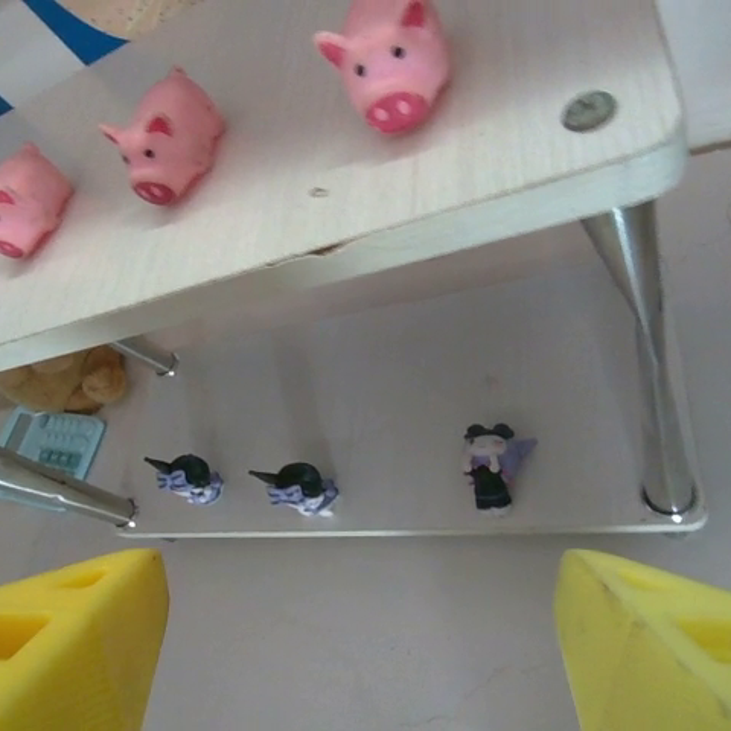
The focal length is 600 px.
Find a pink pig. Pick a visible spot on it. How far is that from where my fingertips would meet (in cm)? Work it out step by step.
Where the fingertips would meet: pixel (362, 579), depth ≈ 9.4 cm
Pink pig: pixel (168, 145), depth ≈ 20.5 cm
Ahead = object depth - fingertip depth = 20.5 - 9.4 = 11.1 cm
Right of the fingertips ≈ -6.5 cm
Down from the fingertips ≈ -10.9 cm
Total distance = √(ahead² + right² + down²) = √(11.1² + (-6.5)² + (-10.9)²) = 16.9 cm
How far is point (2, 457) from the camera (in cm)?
46.1
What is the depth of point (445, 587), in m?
0.458
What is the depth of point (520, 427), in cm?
41.9
